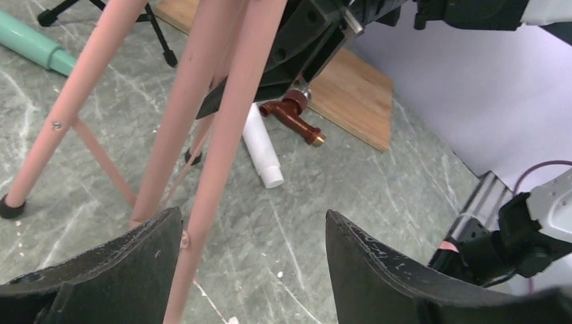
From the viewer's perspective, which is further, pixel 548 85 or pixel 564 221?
pixel 548 85

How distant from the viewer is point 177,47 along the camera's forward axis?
52.2 centimetres

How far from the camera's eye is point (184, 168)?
40.9 cm

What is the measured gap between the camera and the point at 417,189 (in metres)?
0.612

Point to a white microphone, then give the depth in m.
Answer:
[260,149], 0.451 m

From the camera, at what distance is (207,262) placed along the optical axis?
361mm

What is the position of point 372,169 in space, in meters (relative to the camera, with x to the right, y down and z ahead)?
(0.141, 0.013, 0.582)

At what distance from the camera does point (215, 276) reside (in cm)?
35.7

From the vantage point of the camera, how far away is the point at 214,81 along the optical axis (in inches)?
10.04

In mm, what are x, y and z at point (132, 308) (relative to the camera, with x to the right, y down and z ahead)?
(-42, 40, 91)

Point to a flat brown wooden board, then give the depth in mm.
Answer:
(345, 92), 646 mm

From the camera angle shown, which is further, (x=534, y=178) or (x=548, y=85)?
(x=534, y=178)

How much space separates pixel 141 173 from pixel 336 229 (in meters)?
0.314

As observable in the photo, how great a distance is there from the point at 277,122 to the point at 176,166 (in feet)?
0.598

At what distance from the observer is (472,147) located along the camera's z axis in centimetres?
77.8

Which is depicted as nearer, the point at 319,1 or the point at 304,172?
the point at 319,1

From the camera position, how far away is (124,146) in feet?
1.279

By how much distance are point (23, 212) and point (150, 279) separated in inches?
11.03

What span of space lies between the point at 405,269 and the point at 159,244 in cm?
7.8
